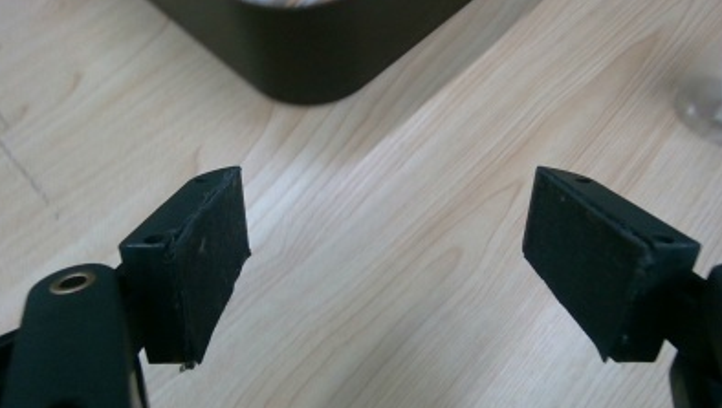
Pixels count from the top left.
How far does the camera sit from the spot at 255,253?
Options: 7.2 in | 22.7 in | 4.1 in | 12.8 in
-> 7.2 in
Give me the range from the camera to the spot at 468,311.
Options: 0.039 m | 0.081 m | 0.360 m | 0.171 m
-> 0.171 m
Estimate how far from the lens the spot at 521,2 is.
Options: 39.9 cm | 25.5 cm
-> 25.5 cm
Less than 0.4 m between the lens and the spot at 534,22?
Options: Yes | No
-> Yes
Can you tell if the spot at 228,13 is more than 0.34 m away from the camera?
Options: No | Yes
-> No
